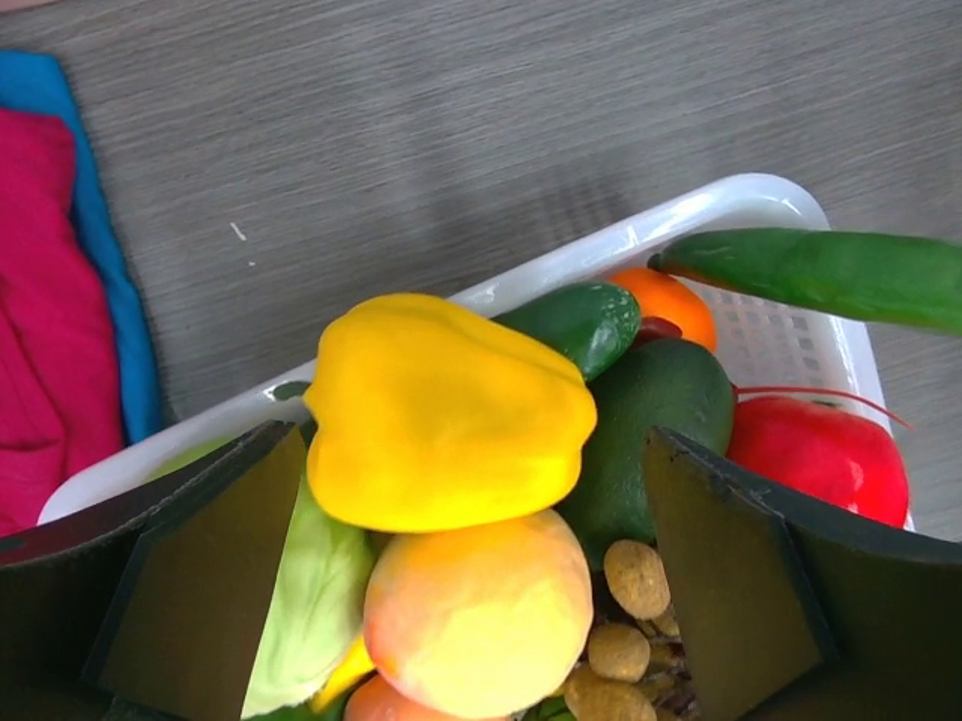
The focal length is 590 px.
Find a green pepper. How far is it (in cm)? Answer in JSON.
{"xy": [863, 277], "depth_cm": 20.1}
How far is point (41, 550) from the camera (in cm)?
7.1
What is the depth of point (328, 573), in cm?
19.3
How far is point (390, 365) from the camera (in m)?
0.16
